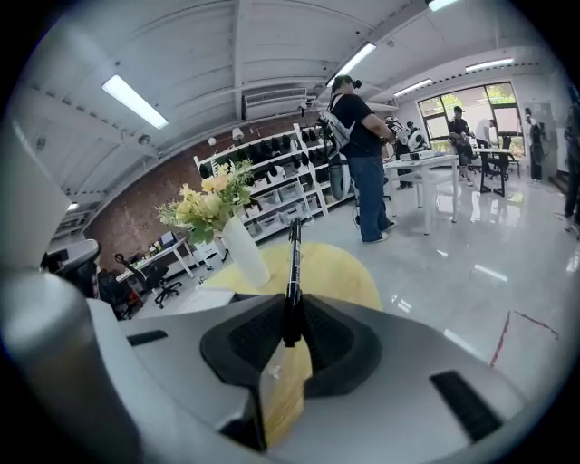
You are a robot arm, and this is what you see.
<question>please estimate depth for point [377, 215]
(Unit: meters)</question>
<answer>The camera is 1.30 metres from point [377, 215].</answer>
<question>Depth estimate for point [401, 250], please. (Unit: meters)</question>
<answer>Estimated at 1.16 metres.</answer>
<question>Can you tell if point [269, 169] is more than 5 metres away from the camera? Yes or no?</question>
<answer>No</answer>
